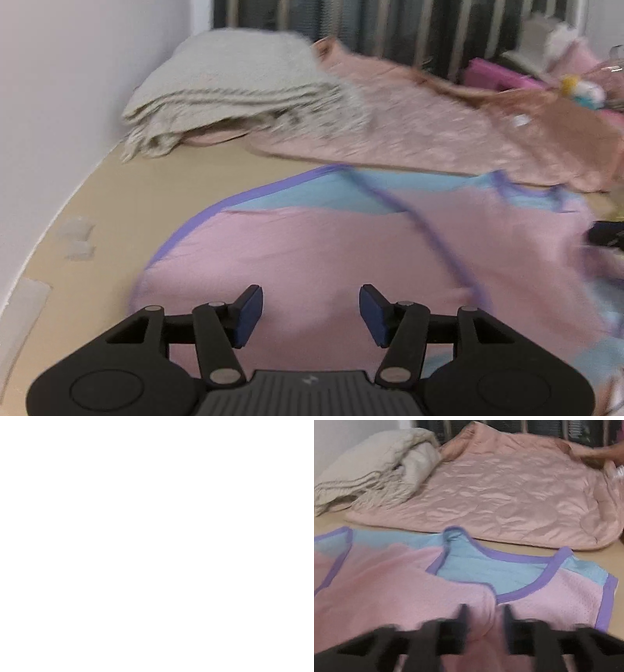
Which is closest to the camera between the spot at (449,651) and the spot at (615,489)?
The spot at (449,651), I think.
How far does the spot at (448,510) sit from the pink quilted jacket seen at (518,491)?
That's roughly 13 centimetres.
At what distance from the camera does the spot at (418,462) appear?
I'd say 47 centimetres.
